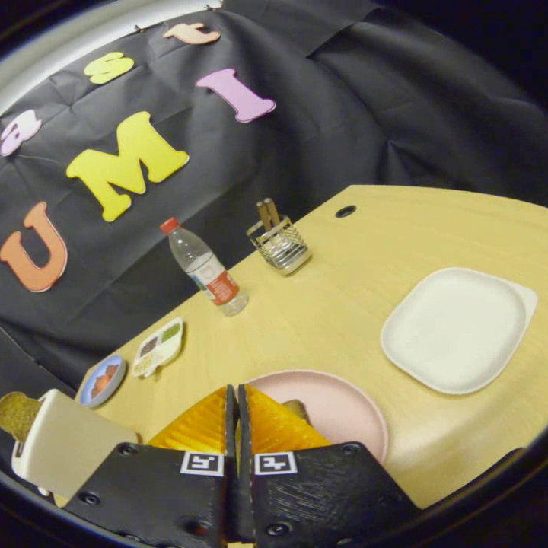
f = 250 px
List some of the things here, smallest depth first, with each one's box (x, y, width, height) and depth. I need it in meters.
1. pink plate: [246, 370, 142, 94]; 0.177 m
2. plastic water bottle: [161, 218, 87, 98]; 0.429 m
3. metal wire basket: [246, 215, 66, 61]; 0.463 m
4. white divided dish: [132, 317, 53, 61]; 0.520 m
5. yellow letter M: [66, 111, 123, 111]; 0.654 m

